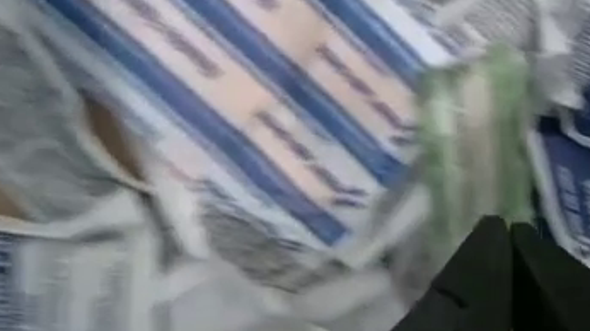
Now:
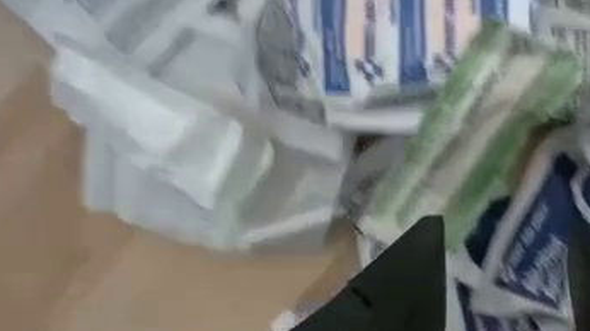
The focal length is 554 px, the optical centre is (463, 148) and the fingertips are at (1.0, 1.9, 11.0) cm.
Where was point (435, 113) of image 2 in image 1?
[436, 180]
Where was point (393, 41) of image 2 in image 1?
[345, 158]
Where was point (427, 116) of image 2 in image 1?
[431, 190]
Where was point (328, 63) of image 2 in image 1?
[309, 224]
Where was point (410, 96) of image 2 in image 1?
[399, 189]
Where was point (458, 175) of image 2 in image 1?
[489, 205]
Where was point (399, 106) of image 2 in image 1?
[397, 205]
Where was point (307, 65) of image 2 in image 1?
[293, 241]
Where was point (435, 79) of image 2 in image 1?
[408, 157]
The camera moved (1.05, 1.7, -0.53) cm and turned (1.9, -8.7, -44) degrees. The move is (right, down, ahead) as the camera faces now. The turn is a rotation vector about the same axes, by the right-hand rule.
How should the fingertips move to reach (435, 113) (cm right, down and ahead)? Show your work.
Match in image 1: (436, 180)
Lens distortion: small
With the camera's turn undone = (436, 180) rotated by (-1.9, 8.7, 44) degrees = (491, 200)
Parallax in y = 200 - 113 = 87 px
Pixels from centre = 200 - 148 = 52 px
Depth = (focal length * move down - pixels from centre * move ahead) / parallax = (554 * 1.7 - 52 * (-0.53)) / 87 = (941.8 - (-27.56)) / 87 = 969.36 / 87 = 11.1 cm
Right of the camera = (x - centre x) * depth / focal length = (435 - 463) * 11.1 / 554 = -0.6 cm
Down from the camera = (y - centre y) * depth / focal length = (113 - 148) * 11.1 / 554 = -0.7 cm
Offset = (right, down, depth) - fingertips = (-0.6, -0.7, 11.1) - (1.0, 1.9, 11.0) = (-1.6, -2.6, 0.1) cm
Between the fingers? no
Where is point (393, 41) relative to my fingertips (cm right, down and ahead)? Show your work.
Match in image 1: (345, 158)
Lens distortion: small
With the camera's turn undone = (345, 158) rotated by (-1.9, 8.7, 44) degrees = (442, 122)
Parallax in y = 122 - 41 = 81 px
Pixels from centre = 122 - 148 = -26 px
Depth = (focal length * move down - pixels from centre * move ahead) / parallax = (554 * 1.7 - (-26) * (-0.53)) / 81 = (941.8 - 13.78) / 81 = 928.02 / 81 = 11.5 cm
Right of the camera = (x - centre x) * depth / focal length = (393 - 463) * 11.5 / 554 = -1.5 cm
Down from the camera = (y - centre y) * depth / focal length = (41 - 148) * 11.5 / 554 = -2.2 cm
Offset = (right, down, depth) - fingertips = (-1.5, -2.2, 11.5) - (1.0, 1.9, 11.0) = (-2.5, -4.1, 0.5) cm
Between the fingers? no
